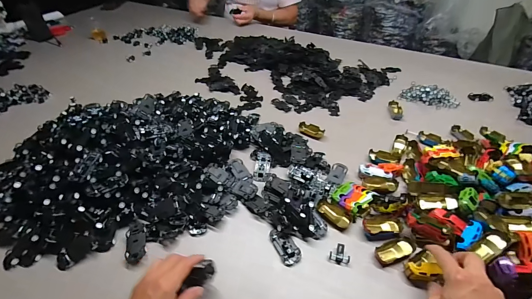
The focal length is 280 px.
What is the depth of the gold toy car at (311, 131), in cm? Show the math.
Endpoints: (298, 126), (324, 135)
Actual size ≈ 6.5 cm
Size in the image = √((324 − 298)² + (135 − 126)²) = 28 px
Depth = focal length × actual size ÷ size in the image = 280 × 6.5 ÷ 28 = 65.0 cm
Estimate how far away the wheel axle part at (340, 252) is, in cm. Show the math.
Endpoints: (328, 257), (350, 257)
Actual size ≈ 3.5 cm
Size in the image = 350 − 328 = 22 px
Depth = focal length × actual size ÷ size in the image = 280 × 3.5 ÷ 22 = 44.5 cm
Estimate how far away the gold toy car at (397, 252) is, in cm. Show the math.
Endpoints: (376, 260), (413, 242)
Actual size ≈ 6.4 cm
Size in the image = √((413 − 376)² + (260 − 242)²) = 41 px
Depth = focal length × actual size ÷ size in the image = 280 × 6.4 ÷ 41 = 43.7 cm
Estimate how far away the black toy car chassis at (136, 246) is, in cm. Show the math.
Endpoints: (137, 220), (134, 265)
Actual size ≈ 7.5 cm
Size in the image = √((137 − 134)² + (265 − 220)²) = 45 px
Depth = focal length × actual size ÷ size in the image = 280 × 7.5 ÷ 45 = 46.7 cm
